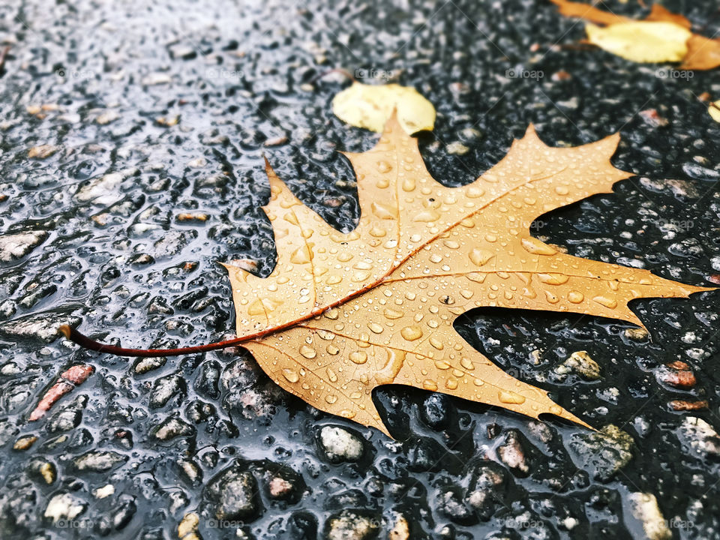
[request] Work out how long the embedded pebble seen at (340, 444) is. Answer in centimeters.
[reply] Approximately 1.0 cm.
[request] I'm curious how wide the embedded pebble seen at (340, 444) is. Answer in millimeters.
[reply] Probably around 7 mm.
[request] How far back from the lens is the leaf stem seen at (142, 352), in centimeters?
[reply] Somewhere near 17.5 cm.
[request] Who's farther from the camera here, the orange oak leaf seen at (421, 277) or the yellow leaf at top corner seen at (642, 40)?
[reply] The yellow leaf at top corner, by depth.
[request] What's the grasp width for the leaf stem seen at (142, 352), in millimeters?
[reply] I'd put it at 2 mm.
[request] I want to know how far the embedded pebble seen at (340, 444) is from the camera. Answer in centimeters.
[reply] It's about 16.7 cm away.
